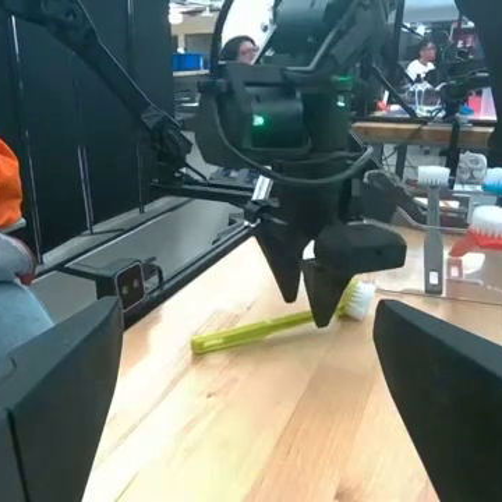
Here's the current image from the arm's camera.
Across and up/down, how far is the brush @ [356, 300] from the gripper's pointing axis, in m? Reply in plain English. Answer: The in-plane displacement from the gripper axis to the brush @ [356, 300] amounts to 0.141 m right and 0.152 m down.
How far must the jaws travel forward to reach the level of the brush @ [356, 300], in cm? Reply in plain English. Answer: Counting only the direction the gripper points, the brush @ [356, 300] is ahead of the jaw tips by 31.7 cm.
